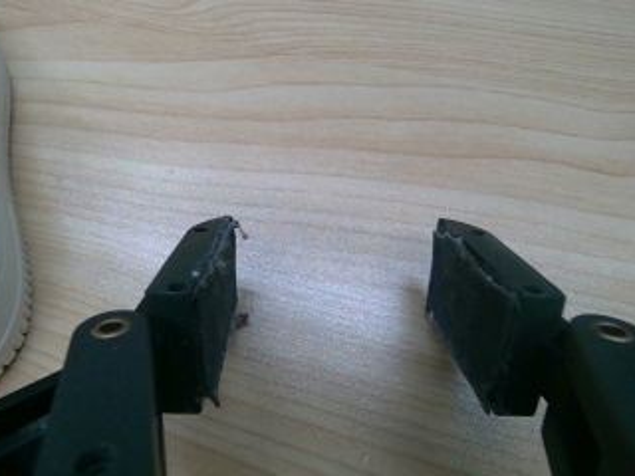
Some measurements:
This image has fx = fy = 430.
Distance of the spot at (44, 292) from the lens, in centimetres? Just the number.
11

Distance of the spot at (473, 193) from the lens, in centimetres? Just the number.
13

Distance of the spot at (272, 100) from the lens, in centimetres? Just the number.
14

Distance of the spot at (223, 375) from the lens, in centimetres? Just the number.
10

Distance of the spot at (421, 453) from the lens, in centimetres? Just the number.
10

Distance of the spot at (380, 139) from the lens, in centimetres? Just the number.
14

